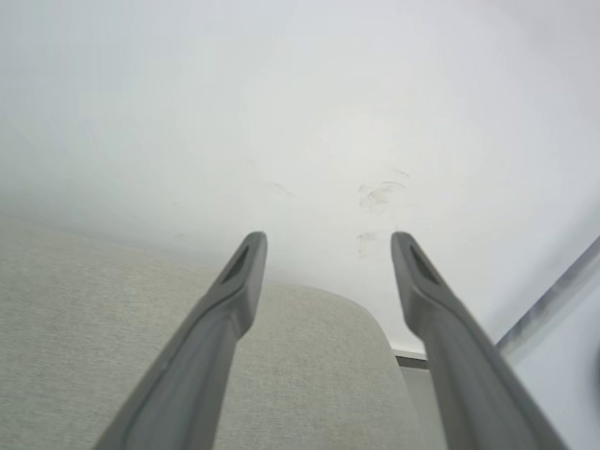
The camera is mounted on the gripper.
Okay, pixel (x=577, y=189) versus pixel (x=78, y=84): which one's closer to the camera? pixel (x=78, y=84)
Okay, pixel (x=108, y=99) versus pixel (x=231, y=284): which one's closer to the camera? pixel (x=231, y=284)
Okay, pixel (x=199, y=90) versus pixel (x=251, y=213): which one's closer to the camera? pixel (x=199, y=90)
